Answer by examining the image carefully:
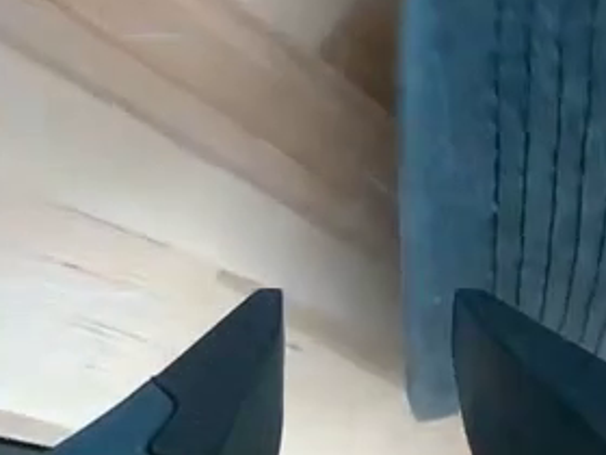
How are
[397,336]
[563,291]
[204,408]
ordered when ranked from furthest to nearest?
[397,336]
[563,291]
[204,408]

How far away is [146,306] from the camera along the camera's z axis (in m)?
0.137

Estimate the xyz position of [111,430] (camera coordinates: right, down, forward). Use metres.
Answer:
(-0.017, 0.018, 0.064)

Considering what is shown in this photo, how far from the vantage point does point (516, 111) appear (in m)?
0.119

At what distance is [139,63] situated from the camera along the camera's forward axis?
11.2cm

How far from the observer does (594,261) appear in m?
0.137

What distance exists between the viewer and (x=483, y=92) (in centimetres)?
11.7

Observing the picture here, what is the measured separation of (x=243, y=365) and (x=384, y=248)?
79 millimetres

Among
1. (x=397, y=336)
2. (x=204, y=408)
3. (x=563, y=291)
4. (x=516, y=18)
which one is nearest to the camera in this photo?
(x=204, y=408)

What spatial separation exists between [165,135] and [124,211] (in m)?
0.016

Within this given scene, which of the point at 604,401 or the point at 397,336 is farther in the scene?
the point at 397,336

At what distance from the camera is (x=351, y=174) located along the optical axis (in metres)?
0.139

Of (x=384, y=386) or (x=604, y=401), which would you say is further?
(x=384, y=386)

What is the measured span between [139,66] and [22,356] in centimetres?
6.0

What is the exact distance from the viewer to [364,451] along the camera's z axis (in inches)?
7.42

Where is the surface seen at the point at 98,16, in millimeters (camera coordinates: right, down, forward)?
(-31, -32, 106)

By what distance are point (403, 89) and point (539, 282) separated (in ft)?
0.163

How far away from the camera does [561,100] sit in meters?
0.120

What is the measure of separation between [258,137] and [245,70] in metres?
0.013

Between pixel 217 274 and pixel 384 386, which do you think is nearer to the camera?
pixel 217 274

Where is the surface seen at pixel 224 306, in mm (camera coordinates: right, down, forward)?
(-16, 16, 145)

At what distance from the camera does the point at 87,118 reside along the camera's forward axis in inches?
4.48
